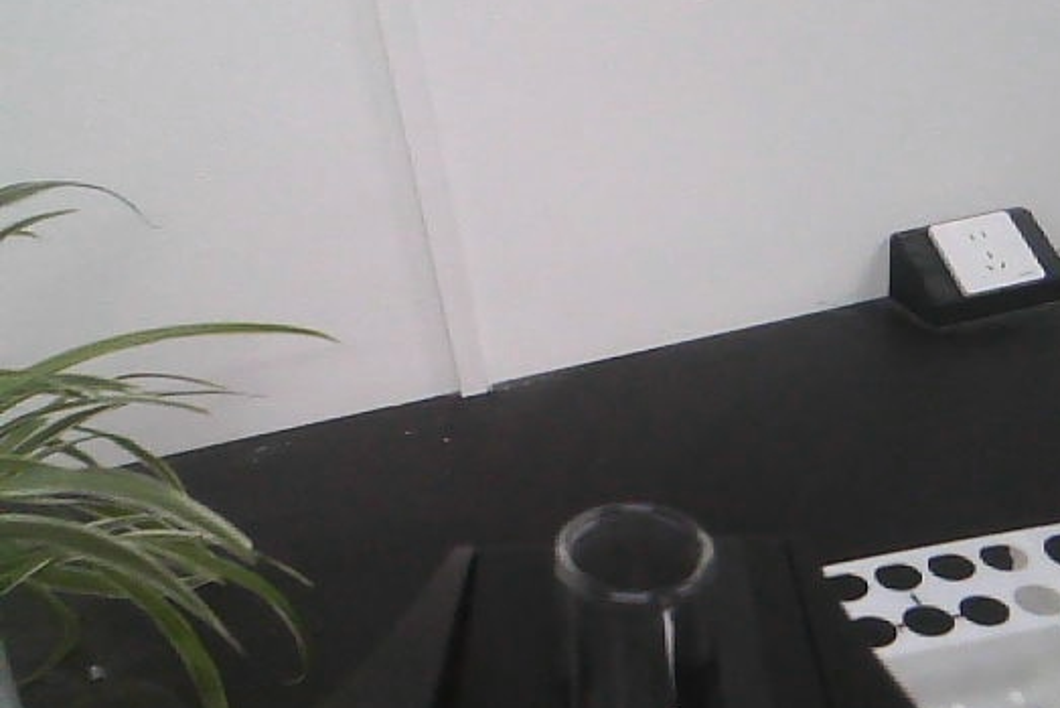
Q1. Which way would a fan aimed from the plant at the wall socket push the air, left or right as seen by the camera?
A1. Right

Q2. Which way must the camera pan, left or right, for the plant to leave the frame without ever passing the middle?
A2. Right

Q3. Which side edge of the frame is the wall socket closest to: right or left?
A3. Right

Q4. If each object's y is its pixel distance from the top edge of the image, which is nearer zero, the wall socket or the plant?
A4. The wall socket

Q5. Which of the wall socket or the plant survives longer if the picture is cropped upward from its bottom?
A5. The wall socket

